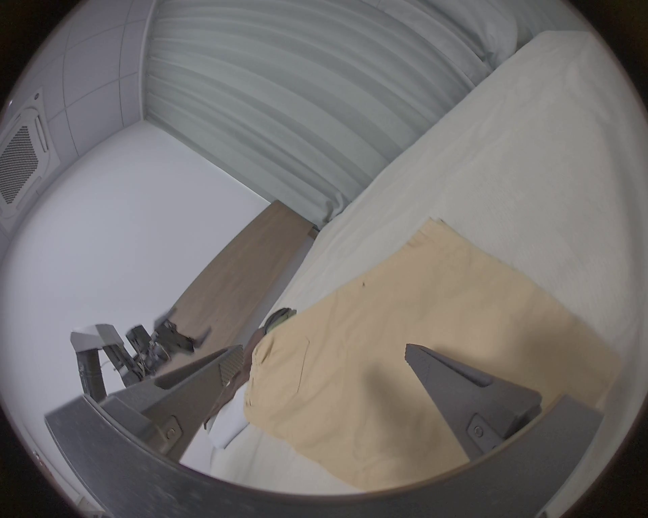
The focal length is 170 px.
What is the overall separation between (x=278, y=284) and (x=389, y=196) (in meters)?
0.859

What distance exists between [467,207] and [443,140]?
0.398 meters

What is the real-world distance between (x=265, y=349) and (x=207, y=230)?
1077 mm

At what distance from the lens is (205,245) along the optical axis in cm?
103.9

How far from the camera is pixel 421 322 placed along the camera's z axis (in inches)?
5.39

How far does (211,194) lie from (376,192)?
123.9cm

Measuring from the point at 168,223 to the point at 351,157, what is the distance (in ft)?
4.246

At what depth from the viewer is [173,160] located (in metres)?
1.125

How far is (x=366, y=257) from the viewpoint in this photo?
0.370 m

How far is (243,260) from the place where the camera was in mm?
1077

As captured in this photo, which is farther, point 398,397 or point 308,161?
point 308,161

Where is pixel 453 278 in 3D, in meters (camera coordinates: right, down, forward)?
(0.118, 0.017, 0.137)

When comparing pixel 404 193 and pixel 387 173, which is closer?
pixel 404 193

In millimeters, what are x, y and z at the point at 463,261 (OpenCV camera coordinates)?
(133, 2, 139)

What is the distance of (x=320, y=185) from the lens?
1170mm

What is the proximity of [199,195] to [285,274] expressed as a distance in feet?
3.072

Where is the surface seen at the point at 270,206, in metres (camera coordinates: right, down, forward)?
(-0.419, -0.424, 1.332)

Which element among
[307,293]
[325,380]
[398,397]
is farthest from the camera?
[307,293]

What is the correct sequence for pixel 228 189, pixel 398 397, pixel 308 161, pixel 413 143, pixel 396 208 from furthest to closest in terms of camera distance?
pixel 228 189 > pixel 308 161 > pixel 413 143 > pixel 396 208 > pixel 398 397

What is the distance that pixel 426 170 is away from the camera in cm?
37.7

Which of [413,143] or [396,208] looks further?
[413,143]

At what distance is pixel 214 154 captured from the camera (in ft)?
3.909

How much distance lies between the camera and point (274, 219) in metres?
1.300
